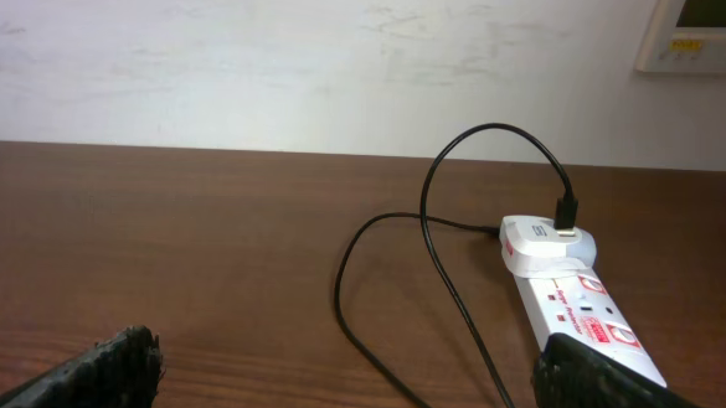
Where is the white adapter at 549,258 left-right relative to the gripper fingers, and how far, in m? right: 0.161m
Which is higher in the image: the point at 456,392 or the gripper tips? the gripper tips
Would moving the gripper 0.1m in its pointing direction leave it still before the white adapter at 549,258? yes
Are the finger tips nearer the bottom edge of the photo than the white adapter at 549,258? yes
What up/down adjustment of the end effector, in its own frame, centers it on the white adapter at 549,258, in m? down: 0.107m
